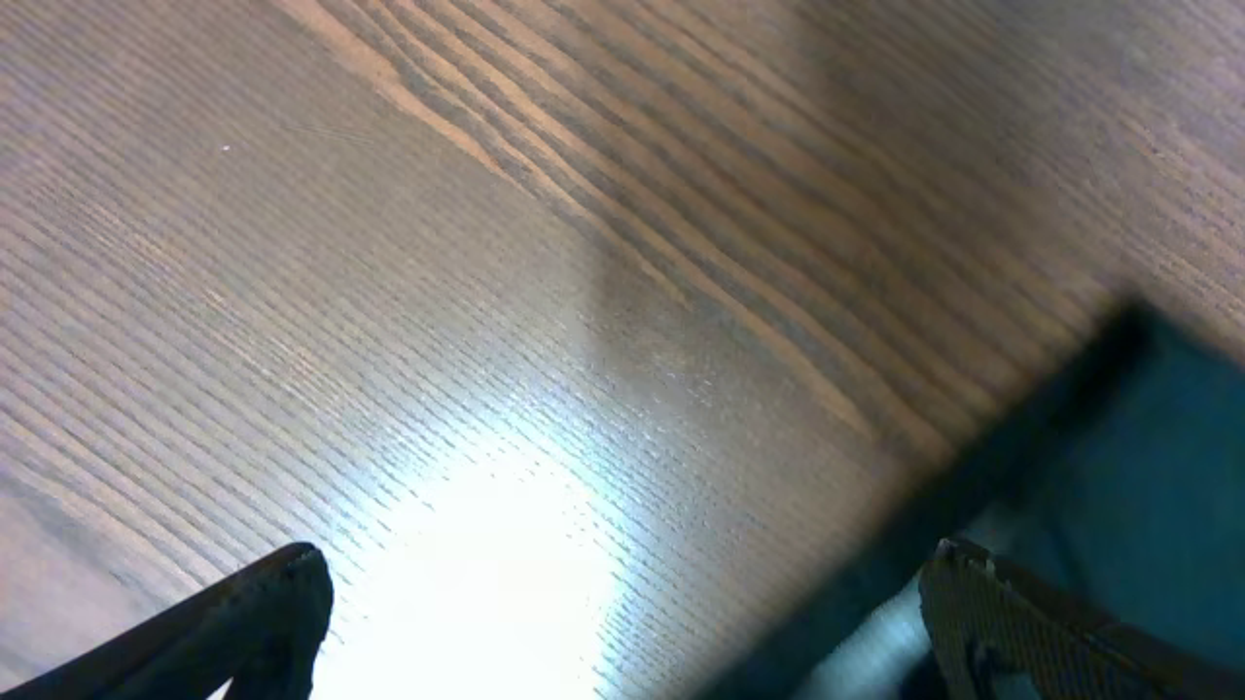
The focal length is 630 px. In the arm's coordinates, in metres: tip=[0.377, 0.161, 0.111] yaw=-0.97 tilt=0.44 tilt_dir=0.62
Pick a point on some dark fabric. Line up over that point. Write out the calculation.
Dark fabric: pixel (1109, 463)
Going straight down, the gripper lands at: (627, 445)
Gap right in the picture: about 0.164 m
Gap up in the picture: about -0.003 m
Picture right, in the arm's axes = (cos(yaw), sin(yaw)) = (cos(-0.97), sin(-0.97)) = (0.565, -0.825)
Picture up, in the arm's axes = (-sin(yaw), cos(yaw)) = (0.825, 0.565)
Move = gap right * picture right + gap up * picture up = 0.164 * (0.565, -0.825) + (-0.003) * (0.825, 0.565) = (0.090, -0.137) m
New position = tip + move = (0.377, 0.161) + (0.090, -0.137) = (0.467, 0.024) m
Distance to move = sqrt(0.090^2 + (-0.137)^2) = 0.164 m
Lined up to begin with (within 0.02 m)? 0.164 >= 0.02, so no
